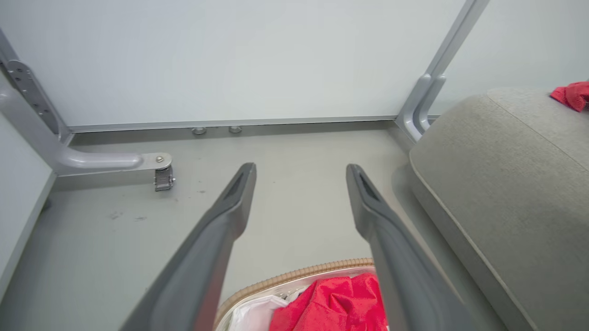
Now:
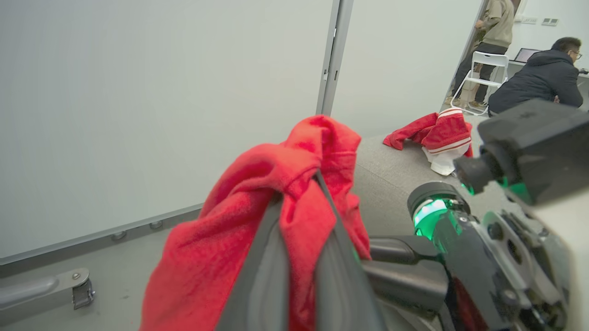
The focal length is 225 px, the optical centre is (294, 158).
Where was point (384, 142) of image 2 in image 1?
[552, 95]
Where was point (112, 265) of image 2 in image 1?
[192, 158]
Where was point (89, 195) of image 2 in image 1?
[179, 79]
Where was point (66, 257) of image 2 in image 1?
[151, 140]
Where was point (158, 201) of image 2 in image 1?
[243, 104]
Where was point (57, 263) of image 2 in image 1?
[142, 143]
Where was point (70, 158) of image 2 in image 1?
[165, 28]
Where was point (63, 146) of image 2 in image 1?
[159, 11]
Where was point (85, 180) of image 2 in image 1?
[177, 60]
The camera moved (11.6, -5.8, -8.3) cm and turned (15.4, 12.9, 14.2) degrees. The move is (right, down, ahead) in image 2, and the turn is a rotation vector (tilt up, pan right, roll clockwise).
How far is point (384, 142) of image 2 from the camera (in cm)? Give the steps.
Match in image 1: (552, 95)
Lens distortion: too large to triangulate
Depth by eye ≈ 60.0 cm
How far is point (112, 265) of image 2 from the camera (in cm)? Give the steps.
Match in image 1: (192, 158)
Lens distortion: too large to triangulate
Depth by eye ≈ 56.7 cm
